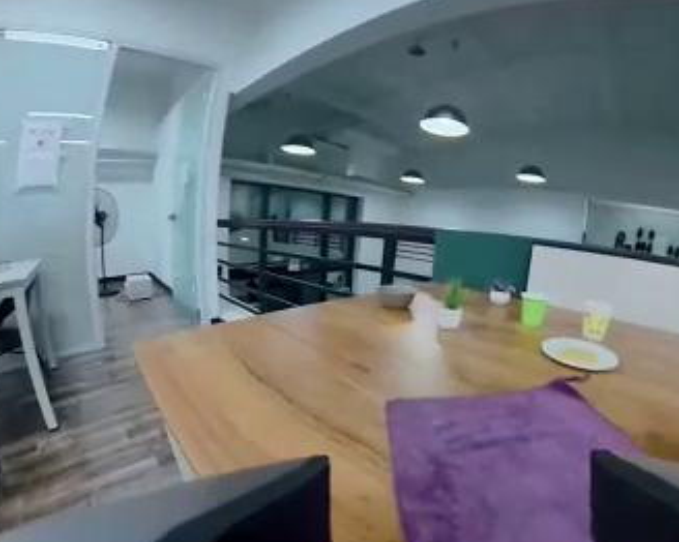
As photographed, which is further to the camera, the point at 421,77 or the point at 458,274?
the point at 421,77

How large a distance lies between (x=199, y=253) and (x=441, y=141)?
3759 mm

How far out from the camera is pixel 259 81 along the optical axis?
8.489 ft

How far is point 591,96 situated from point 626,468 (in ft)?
14.17

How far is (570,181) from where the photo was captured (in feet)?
11.95

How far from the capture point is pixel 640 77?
1961mm

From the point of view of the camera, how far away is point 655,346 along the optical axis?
457mm

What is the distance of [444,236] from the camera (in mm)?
1233

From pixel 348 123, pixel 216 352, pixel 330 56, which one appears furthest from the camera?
pixel 348 123

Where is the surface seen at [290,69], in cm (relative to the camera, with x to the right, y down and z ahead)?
(-45.5, -152.1, 232.1)

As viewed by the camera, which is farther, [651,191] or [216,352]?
[651,191]

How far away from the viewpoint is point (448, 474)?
0.24 metres

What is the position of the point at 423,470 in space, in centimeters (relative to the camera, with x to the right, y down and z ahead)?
(6.7, 18.8, 25.2)

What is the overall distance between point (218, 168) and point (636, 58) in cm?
408.5

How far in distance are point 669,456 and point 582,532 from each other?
179mm

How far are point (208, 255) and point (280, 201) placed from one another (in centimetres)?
241.8

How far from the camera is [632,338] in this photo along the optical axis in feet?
1.72

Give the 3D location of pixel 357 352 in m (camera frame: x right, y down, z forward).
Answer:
(0.026, 0.142, 0.542)

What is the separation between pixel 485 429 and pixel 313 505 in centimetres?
29.3

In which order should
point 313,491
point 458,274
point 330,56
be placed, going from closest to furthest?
point 313,491 < point 458,274 < point 330,56

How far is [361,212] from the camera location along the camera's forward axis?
17.439 feet

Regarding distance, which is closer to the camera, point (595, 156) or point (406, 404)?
point (406, 404)

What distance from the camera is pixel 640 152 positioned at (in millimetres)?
2918
